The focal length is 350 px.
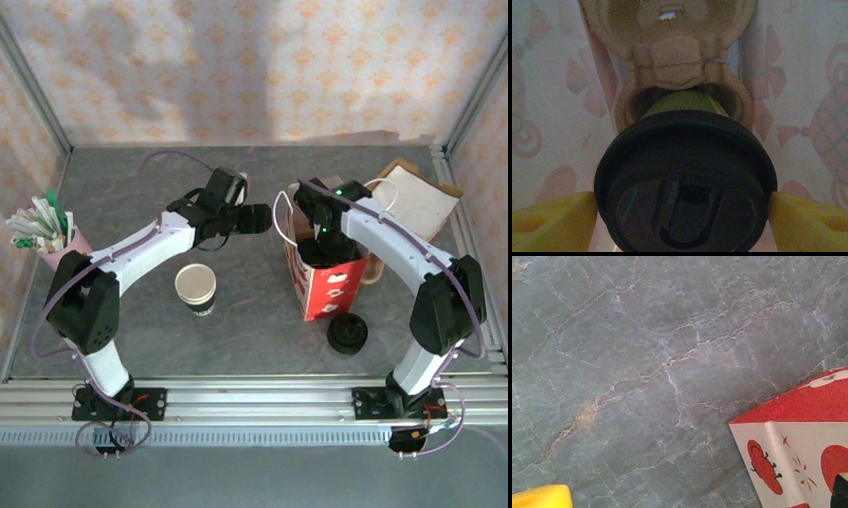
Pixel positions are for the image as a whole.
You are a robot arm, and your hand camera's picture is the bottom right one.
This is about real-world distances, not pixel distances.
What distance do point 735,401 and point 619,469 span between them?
95 millimetres

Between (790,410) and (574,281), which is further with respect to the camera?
(574,281)

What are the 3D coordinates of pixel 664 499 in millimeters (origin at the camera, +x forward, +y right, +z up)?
(234, -10, -77)

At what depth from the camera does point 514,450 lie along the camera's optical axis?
209 mm

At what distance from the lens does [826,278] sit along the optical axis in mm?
305

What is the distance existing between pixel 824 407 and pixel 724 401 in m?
0.083

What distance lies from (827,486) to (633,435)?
4.75 inches

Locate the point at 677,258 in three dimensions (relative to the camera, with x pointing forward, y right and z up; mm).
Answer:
(259, -2, 94)

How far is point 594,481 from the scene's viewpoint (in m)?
0.221

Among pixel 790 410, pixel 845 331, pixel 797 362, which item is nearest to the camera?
pixel 790 410

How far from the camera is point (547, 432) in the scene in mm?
216

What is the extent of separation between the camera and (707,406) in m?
0.252

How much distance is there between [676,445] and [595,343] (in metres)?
0.087

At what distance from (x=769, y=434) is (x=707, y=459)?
2.13 inches

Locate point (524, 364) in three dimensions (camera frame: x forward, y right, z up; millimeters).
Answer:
(216, -95, 11)

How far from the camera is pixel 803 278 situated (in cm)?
29.6

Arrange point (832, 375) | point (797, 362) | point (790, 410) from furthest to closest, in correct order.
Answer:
1. point (797, 362)
2. point (832, 375)
3. point (790, 410)

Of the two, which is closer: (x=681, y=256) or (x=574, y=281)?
(x=574, y=281)

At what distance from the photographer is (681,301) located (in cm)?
25.5

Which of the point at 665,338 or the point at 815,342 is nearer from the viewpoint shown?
the point at 665,338

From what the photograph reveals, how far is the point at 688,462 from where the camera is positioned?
0.242m

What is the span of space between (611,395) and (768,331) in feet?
0.440

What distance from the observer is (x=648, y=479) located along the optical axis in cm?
23.2
